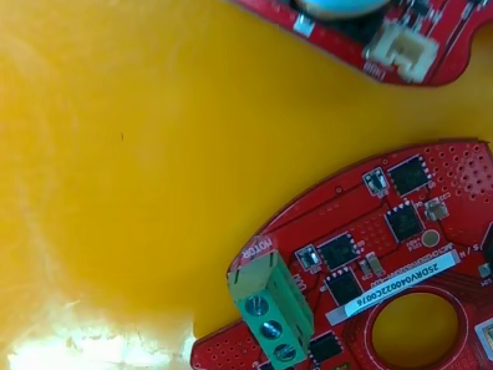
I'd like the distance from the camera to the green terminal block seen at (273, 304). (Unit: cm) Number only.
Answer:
8.6
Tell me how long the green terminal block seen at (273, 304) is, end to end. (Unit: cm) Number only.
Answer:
2.0
